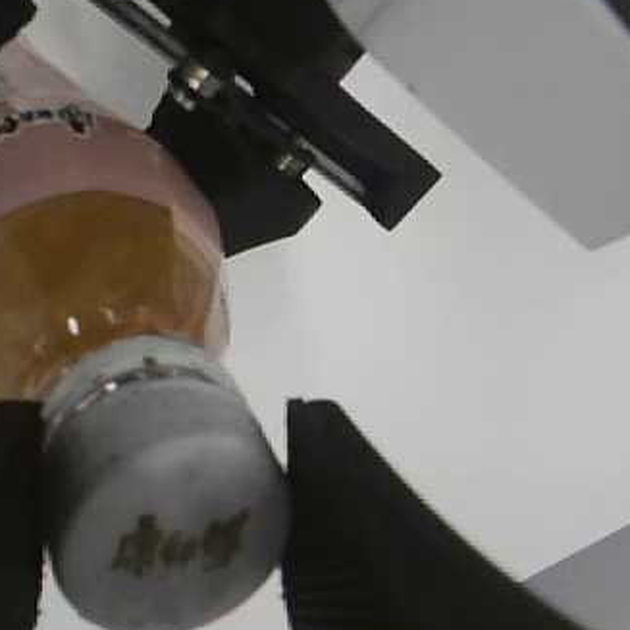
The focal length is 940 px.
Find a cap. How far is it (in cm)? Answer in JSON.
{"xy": [166, 501], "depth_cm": 10.7}
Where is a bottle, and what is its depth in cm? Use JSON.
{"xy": [39, 247], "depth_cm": 13.6}
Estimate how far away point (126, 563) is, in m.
0.109
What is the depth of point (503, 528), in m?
0.504
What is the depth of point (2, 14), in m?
0.159
